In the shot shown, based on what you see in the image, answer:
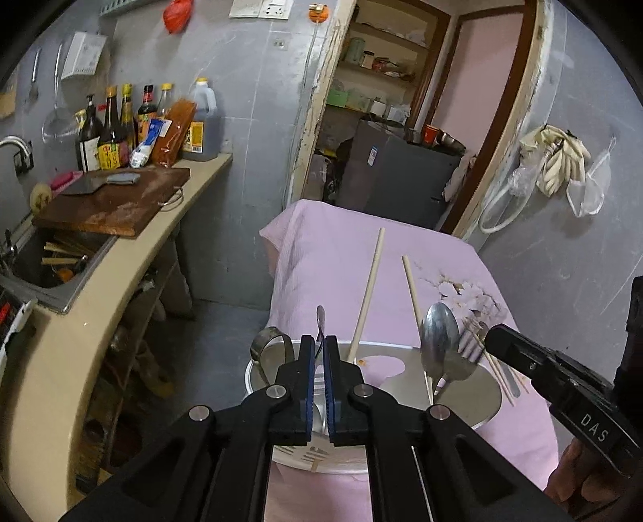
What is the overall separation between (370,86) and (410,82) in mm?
341

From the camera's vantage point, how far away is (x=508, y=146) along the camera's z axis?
0.615m

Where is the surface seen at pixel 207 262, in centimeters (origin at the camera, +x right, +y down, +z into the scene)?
(-46.5, -7.5, 96.9)

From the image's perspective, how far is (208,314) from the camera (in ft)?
3.621

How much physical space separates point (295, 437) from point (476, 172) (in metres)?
1.106

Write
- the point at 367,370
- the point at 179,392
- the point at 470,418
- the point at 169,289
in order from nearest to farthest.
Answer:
the point at 470,418 < the point at 367,370 < the point at 179,392 < the point at 169,289

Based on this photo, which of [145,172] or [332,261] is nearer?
[332,261]

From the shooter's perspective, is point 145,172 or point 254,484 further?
point 145,172

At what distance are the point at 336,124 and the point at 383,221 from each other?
1541 millimetres

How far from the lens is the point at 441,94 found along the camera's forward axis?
1.241 meters

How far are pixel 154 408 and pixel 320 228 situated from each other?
2.939 feet

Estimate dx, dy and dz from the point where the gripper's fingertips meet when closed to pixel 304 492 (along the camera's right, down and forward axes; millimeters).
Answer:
(-12, 159, 34)

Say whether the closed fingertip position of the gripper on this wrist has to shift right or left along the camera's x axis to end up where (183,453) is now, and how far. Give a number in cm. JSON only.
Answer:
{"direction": "left", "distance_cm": 3.7}

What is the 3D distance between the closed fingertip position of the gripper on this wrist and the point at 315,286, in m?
0.230

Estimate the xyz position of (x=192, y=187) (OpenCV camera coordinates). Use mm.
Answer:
(-284, -211, 482)

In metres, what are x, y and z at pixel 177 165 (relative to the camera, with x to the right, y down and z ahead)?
(-0.390, -0.318, 0.553)

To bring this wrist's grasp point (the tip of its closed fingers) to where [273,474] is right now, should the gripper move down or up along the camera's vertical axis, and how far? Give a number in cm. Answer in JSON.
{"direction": "down", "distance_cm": 14.8}

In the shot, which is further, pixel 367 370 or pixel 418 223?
pixel 418 223

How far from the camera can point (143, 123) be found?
0.492 m

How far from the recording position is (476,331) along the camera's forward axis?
36.4 cm

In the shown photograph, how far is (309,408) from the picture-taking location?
75 millimetres

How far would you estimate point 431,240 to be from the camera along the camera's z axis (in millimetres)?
545

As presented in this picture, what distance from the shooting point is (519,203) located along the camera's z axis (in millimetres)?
663

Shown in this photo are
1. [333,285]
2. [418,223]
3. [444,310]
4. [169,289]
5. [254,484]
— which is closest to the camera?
[254,484]

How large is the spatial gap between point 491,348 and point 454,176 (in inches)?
49.68

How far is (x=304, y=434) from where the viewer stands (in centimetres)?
6.5
